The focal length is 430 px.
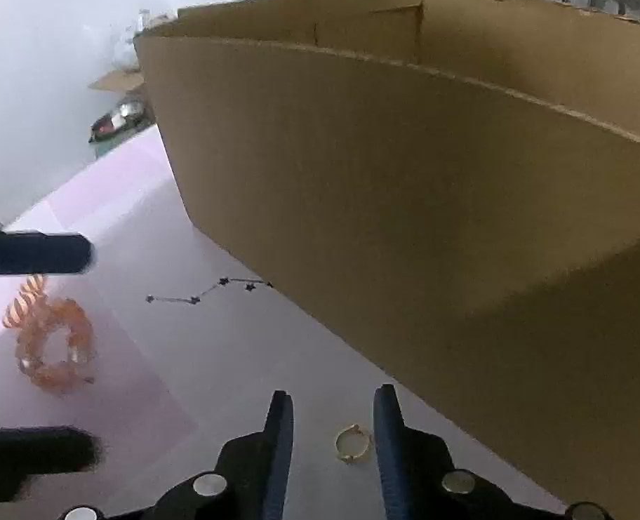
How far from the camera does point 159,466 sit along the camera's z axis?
0.13 m

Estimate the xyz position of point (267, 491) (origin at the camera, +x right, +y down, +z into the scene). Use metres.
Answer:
(-0.010, 0.044, 0.073)

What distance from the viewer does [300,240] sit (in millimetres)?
144

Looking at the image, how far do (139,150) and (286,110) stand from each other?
0.29 metres

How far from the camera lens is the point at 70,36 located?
1.16 m

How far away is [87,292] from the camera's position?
212 millimetres

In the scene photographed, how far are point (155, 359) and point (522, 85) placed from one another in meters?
0.27

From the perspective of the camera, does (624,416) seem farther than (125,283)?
No

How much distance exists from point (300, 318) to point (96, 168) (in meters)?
0.27

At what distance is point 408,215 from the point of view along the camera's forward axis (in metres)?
0.09

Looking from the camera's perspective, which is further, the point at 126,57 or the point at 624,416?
the point at 126,57

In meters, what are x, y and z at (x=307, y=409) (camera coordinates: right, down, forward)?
(-0.005, 0.053, 0.146)

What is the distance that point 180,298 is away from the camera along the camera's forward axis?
0.652ft

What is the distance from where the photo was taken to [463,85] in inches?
2.50

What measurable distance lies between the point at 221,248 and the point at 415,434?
0.16 m

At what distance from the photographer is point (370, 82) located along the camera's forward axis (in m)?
0.08

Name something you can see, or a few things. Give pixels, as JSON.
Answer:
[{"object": "small gold ring", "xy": [353, 443]}]

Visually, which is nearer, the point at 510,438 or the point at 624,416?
the point at 624,416
